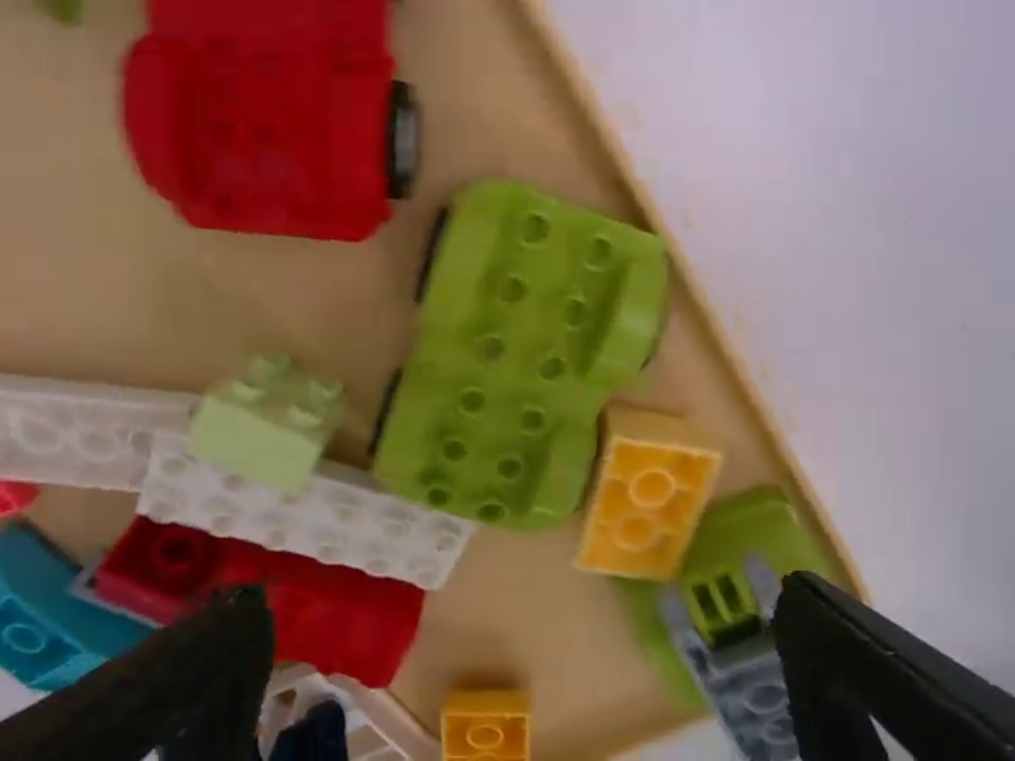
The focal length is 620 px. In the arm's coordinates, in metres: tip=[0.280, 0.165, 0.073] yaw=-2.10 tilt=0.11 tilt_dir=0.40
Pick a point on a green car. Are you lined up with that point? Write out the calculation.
Green car: pixel (509, 363)
Going straight down, the gripper lands at: (547, 406)
Offset right in the image ≈ -0.011 m
Offset up in the image ≈ 0.012 m
Image right, in the arm's axes = (cos(yaw), sin(yaw)) = (cos(-2.10), sin(-2.10)) = (-0.505, -0.863)
Image up, in the arm's axes = (-sin(yaw), cos(yaw)) = (0.863, -0.505)
Move = offset right × image right + offset up × image up = -0.011 × (-0.505, -0.863) + 0.012 × (0.863, -0.505) = (0.016, 0.003) m
Target = tip + move = (0.280, 0.165) + (0.016, 0.003) = (0.296, 0.168) m
Length of the move = √(0.016² + 0.003²) = 0.016 m
Lined up (within 0.02 m)? 0.016 < 0.02, so yes
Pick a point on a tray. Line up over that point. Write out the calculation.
Tray: pixel (557, 630)
Going straight down, the gripper lands at: (547, 406)
Offset right in the image ≈ 0.003 m
Offset up in the image ≈ -0.106 m
Image right, in the arm's axes = (cos(yaw), sin(yaw)) = (cos(-2.10), sin(-2.10)) = (-0.505, -0.863)
Image up, in the arm's axes = (-sin(yaw), cos(yaw)) = (0.863, -0.505)
Move = offset right × image right + offset up × image up = 0.003 × (-0.505, -0.863) + (-0.106) × (0.863, -0.505) = (-0.093, 0.051) m
Target = tip + move = (0.280, 0.165) + (-0.093, 0.051) = (0.187, 0.216) m
Length of the move = √((-0.093)² + 0.051²) = 0.106 m
Already lined up (within 0.02 m)? 0.106 ≥ 0.02, so no
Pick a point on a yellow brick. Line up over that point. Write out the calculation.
Yellow brick: pixel (647, 495)
Going straight down, the gripper lands at: (547, 406)
Offset right in the image ≈ 0.029 m
Offset up in the image ≈ -0.029 m
Image right, in the arm's axes = (cos(yaw), sin(yaw)) = (cos(-2.10), sin(-2.10)) = (-0.505, -0.863)
Image up, in the arm's axes = (-sin(yaw), cos(yaw)) = (0.863, -0.505)
Move = offset right × image right + offset up × image up = 0.029 × (-0.505, -0.863) + (-0.029) × (0.863, -0.505) = (-0.040, -0.010) m
Target = tip + move = (0.280, 0.165) + (-0.040, -0.010) = (0.240, 0.155) m
Length of the move = √((-0.040)² + (-0.010)²) = 0.041 m
Already lined up (within 0.02 m)? 0.041 ≥ 0.02, so no
